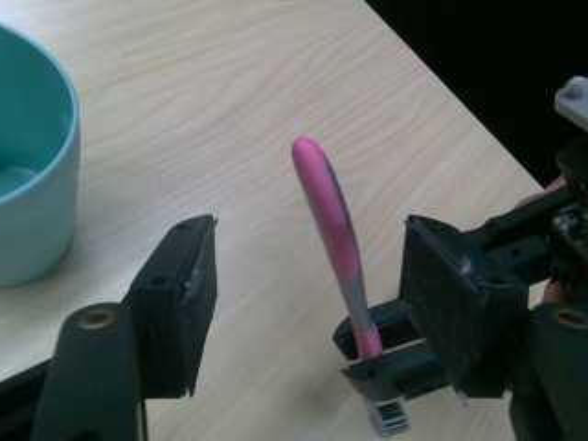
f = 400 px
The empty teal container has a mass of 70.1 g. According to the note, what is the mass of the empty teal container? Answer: 70.1 g
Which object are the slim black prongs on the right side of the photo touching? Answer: The slim black prongs are touching a toothbrush.
What's the camera's distance to point <127, 103>? Answer: About 26.9 cm
Would you say point <500, 333> or point <394, 355> is farther from the camera? Answer: Point <394, 355>
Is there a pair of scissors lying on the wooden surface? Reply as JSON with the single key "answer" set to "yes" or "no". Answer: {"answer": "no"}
closer to camera: point <397, 52> or the pink-and-grey plastic toothbrush near <333, 228>? Answer: The pink-and-grey plastic toothbrush near <333, 228>
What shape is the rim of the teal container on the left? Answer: The rim of the teal container is round.
